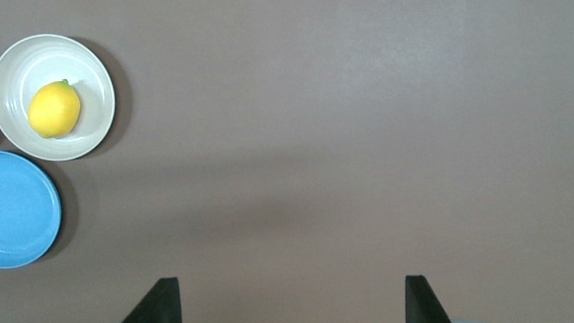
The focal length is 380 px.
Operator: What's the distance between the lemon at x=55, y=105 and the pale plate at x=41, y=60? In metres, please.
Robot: 0.096 metres
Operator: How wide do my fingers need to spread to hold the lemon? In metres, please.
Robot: 0.081 metres
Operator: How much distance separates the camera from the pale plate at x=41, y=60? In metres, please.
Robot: 0.600 metres
